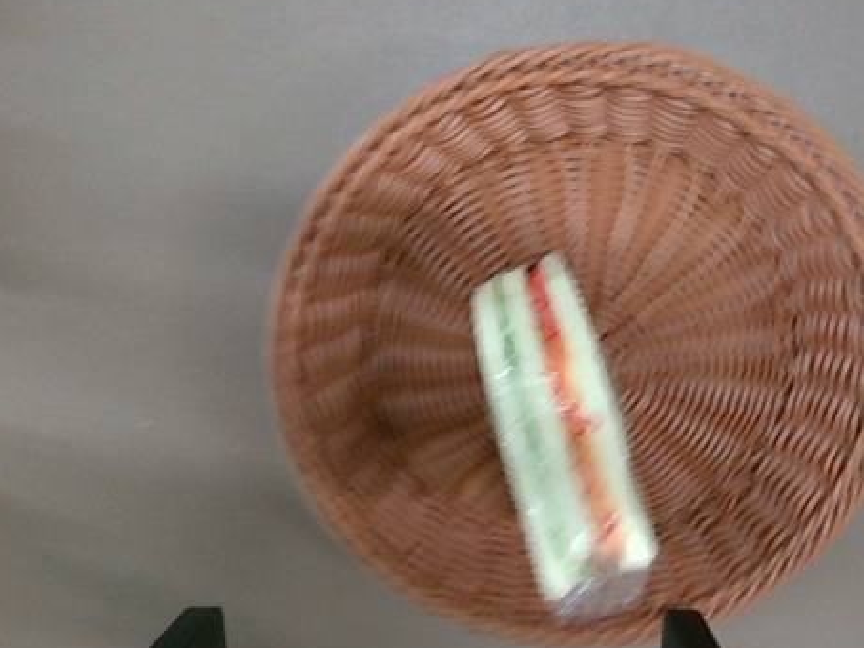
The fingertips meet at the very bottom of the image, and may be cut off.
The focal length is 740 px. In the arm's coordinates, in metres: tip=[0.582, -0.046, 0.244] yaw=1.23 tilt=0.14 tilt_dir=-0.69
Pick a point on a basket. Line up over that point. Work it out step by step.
Basket: pixel (721, 237)
Going straight down, the gripper lands at: (493, 384)
Gap right in the image ≈ 0.109 m
Gap up in the image ≈ 0.059 m
Image right, in the arm's axes = (cos(yaw), sin(yaw)) = (cos(1.23), sin(1.23)) = (0.334, 0.942)
Image up, in the arm's axes = (-sin(yaw), cos(yaw)) = (-0.942, 0.334)
Move = gap right × image right + gap up × image up = 0.109 × (0.334, 0.942) + 0.059 × (-0.942, 0.334) = (-0.019, 0.122) m
Goal = tip + move = (0.582, -0.046) + (-0.019, 0.122) = (0.563, 0.076) m
Distance to move = √((-0.019)² + 0.122²) = 0.123 m
Lined up to begin with (within 0.02 m)? 0.123 ≥ 0.02, so no
